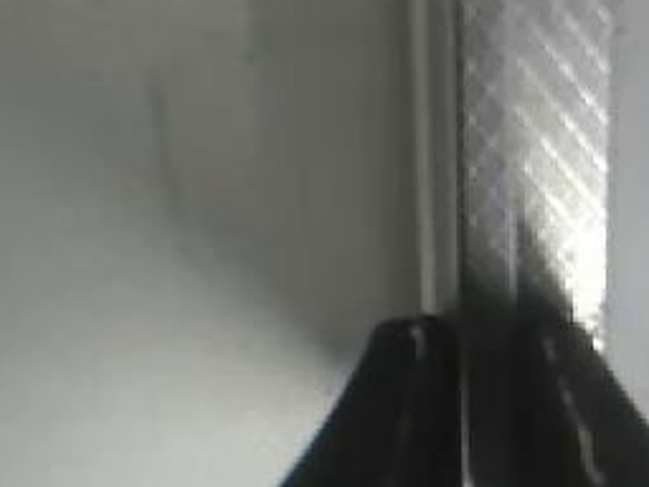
The point at (82, 455) sits thirteen centimetres from the camera.
The camera's distance to the point at (356, 259) comes out to twelve centimetres.
The distance from the camera to the point at (338, 298) is twelve centimetres.
The difference in camera distance, the point at (429, 252) minus the point at (333, 483), is three centimetres.
The camera's distance to the point at (201, 348) comes out to twelve centimetres.
